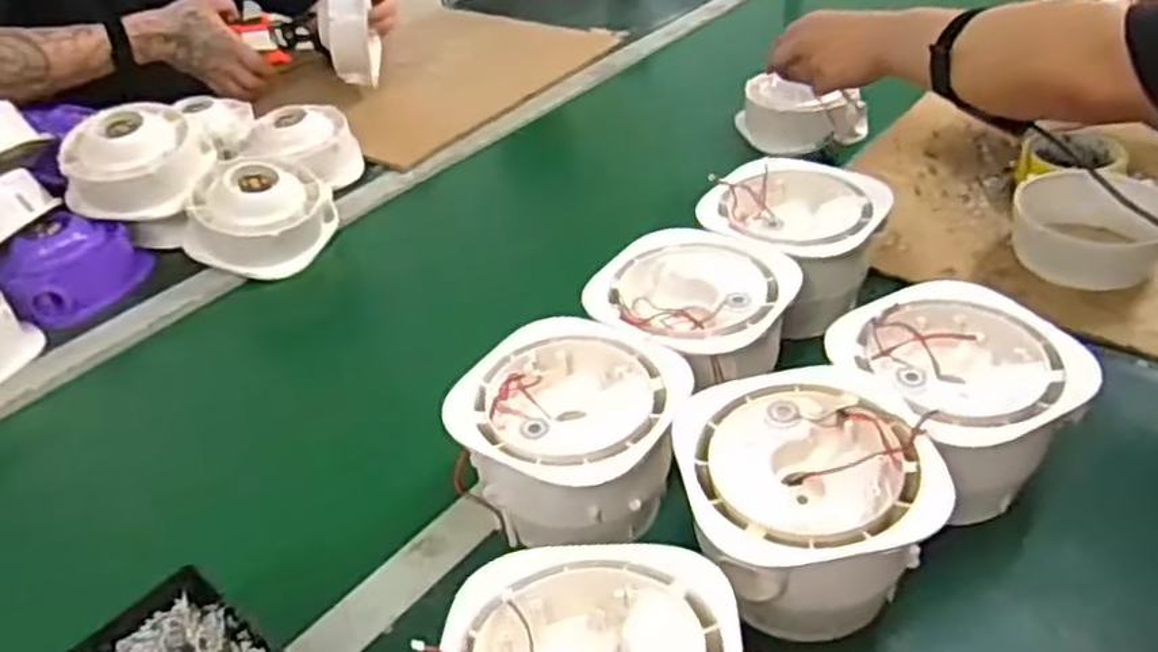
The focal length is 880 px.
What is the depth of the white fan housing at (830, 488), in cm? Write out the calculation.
Endpoints: (685, 497), (956, 497)
Physical size ≈ 16.3 cm
Apparent size = 956 - 685 = 271 px
Depth = focal length × physical size / apparent size = 880 × 16.3 / 271 = 52.9 cm
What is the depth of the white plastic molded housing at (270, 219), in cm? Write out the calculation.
Endpoints: (183, 224), (340, 223)
Physical size ≈ 16.3 cm
Apparent size = √((340 - 183)² + (224 - 223)²) = 157 px
Depth = focal length × physical size / apparent size = 880 × 16.3 / 157 = 91.4 cm
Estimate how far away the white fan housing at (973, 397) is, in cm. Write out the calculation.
Endpoints: (852, 309), (1002, 514)
Physical size ≈ 16.6 cm
Apparent size = √((1002 - 852)² + (514 - 309)²) = 254 px
Depth = focal length × physical size / apparent size = 880 × 16.6 / 254 = 57.5 cm
